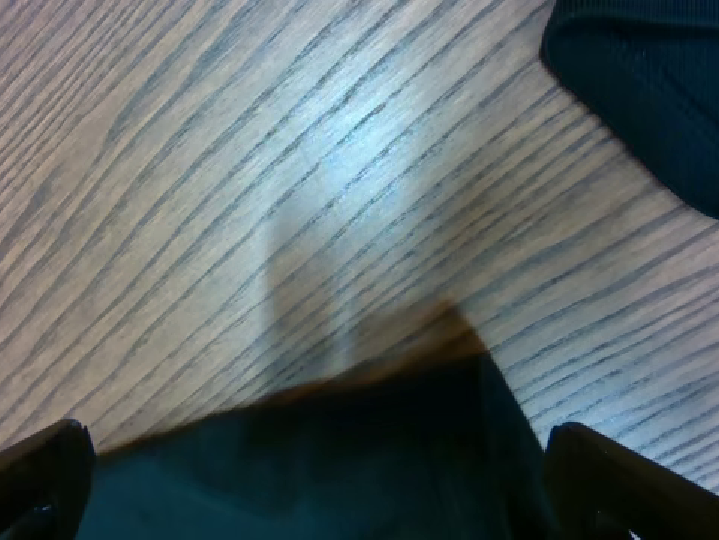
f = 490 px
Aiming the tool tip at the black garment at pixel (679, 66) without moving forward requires 9.8 centimetres right and 6.6 centimetres up.
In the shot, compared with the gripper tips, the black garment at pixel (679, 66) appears higher.
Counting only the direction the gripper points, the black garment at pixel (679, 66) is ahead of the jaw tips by 7.0 centimetres.
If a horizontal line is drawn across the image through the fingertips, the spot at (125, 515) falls below it.
